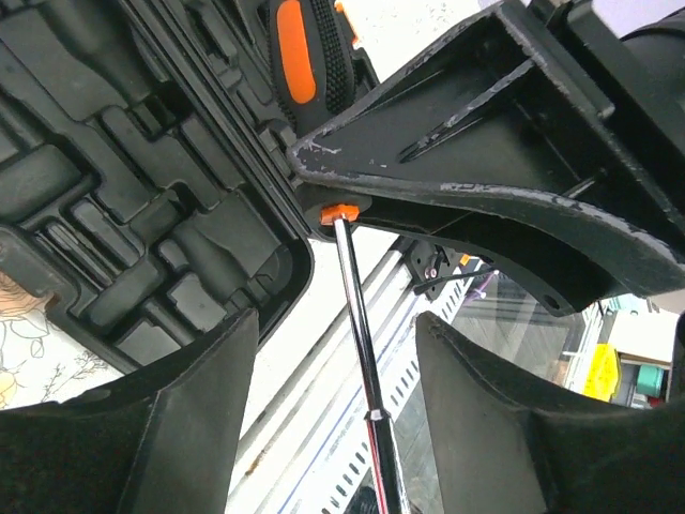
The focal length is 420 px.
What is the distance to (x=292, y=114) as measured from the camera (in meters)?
0.145

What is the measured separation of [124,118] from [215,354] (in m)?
0.188

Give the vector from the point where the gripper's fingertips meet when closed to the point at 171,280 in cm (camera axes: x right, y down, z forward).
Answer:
(-10.3, -0.8, 10.6)

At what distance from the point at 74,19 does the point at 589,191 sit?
0.265 metres

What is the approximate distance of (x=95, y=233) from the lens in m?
0.218

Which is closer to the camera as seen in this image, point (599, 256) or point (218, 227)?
point (599, 256)

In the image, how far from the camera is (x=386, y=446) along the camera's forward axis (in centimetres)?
12.2

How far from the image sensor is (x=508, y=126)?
0.436 ft

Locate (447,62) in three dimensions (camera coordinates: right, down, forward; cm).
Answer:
(3.4, -6.6, 13.6)

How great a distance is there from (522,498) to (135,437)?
0.060 m

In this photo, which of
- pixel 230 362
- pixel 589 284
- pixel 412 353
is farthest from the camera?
pixel 412 353

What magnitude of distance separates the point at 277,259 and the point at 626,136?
0.787ft

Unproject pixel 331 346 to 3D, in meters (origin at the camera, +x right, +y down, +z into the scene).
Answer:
(-0.012, 0.074, 0.368)

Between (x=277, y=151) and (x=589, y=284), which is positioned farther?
(x=277, y=151)

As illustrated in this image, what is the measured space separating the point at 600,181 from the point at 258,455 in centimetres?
29.6

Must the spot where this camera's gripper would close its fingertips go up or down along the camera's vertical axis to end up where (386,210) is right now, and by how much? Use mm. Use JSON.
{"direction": "up", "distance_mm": 38}

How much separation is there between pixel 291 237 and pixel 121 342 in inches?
5.10

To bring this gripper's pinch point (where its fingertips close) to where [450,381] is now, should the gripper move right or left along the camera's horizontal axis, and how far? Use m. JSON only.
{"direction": "right", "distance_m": 0.028}

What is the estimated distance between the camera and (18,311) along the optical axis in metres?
0.216

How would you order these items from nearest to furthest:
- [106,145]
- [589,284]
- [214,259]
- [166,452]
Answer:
[166,452] < [589,284] < [106,145] < [214,259]

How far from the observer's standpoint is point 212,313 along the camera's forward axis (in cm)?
26.5

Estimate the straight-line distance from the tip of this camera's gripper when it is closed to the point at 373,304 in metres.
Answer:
0.259

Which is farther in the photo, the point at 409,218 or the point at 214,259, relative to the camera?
the point at 214,259

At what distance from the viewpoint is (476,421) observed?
0.078m

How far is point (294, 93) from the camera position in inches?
5.55

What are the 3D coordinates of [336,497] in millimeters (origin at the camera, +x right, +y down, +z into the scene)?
(-8, 211, 372)

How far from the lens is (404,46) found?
0.440m
